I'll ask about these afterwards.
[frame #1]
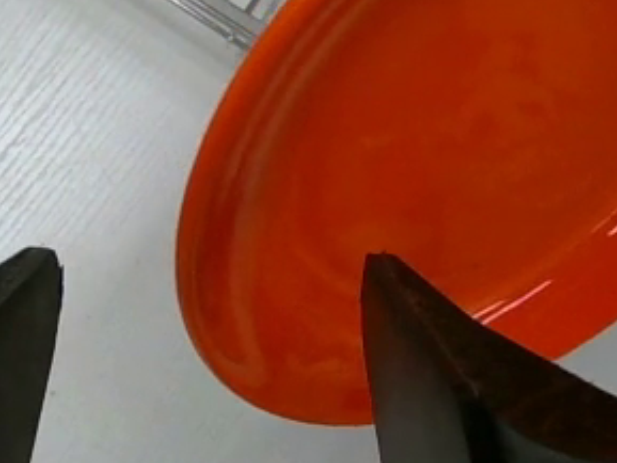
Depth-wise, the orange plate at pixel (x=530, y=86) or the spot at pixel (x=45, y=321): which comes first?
spot at pixel (x=45, y=321)
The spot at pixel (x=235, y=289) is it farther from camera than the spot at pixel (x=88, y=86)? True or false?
false
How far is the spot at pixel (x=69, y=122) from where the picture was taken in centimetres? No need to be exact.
42
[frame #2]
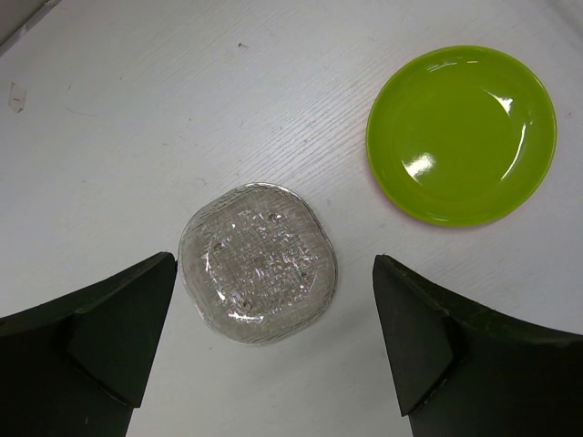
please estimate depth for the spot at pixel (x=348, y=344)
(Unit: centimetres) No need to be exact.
34
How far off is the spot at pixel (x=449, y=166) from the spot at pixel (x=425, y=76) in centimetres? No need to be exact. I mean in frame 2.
8
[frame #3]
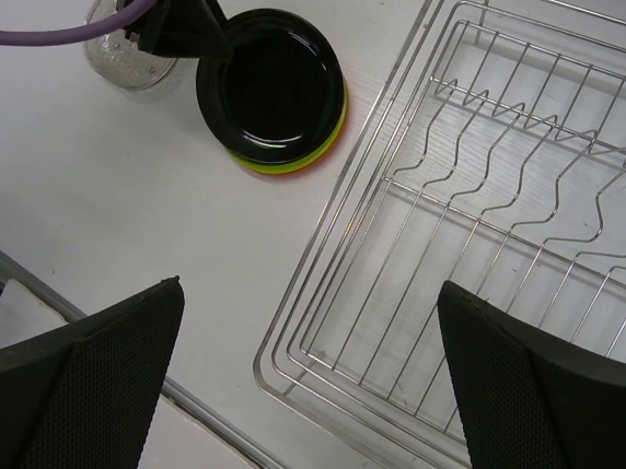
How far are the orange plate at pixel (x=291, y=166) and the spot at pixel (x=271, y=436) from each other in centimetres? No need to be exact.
29
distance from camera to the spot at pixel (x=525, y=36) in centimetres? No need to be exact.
41
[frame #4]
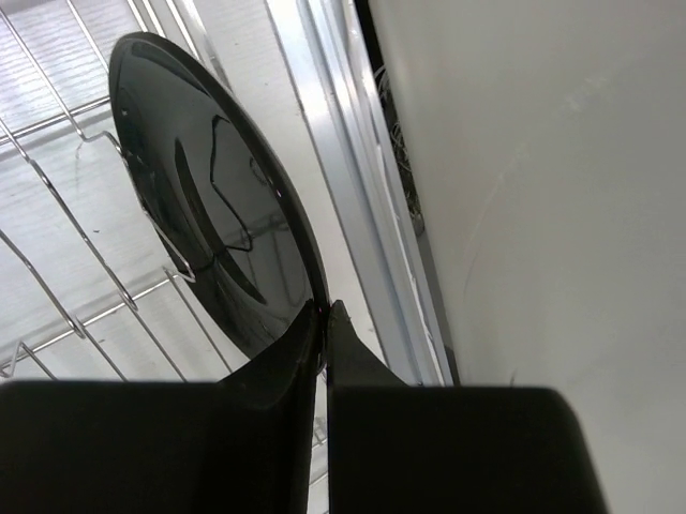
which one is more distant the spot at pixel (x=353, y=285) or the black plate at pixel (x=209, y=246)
spot at pixel (x=353, y=285)
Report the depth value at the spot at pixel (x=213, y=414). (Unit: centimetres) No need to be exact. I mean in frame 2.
37
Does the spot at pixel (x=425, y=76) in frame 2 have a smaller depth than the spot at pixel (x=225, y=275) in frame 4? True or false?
false
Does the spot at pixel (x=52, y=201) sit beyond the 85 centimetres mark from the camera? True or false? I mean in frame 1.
false
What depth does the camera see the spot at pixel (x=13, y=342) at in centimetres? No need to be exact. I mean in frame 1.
12
